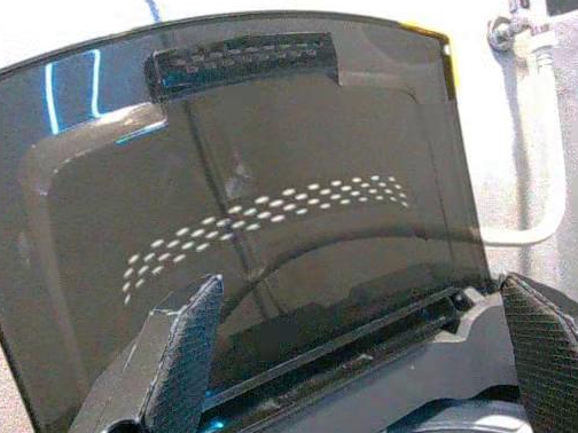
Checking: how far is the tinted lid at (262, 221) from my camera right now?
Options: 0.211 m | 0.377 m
0.377 m
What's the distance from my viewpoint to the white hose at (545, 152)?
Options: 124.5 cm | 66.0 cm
66.0 cm
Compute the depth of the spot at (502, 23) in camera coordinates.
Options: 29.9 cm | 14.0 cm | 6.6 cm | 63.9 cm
63.9 cm
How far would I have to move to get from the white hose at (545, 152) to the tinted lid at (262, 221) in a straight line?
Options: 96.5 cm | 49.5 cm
49.5 cm
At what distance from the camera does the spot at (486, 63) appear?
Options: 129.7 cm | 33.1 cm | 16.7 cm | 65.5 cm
65.5 cm
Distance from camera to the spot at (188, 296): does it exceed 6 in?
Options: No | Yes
No
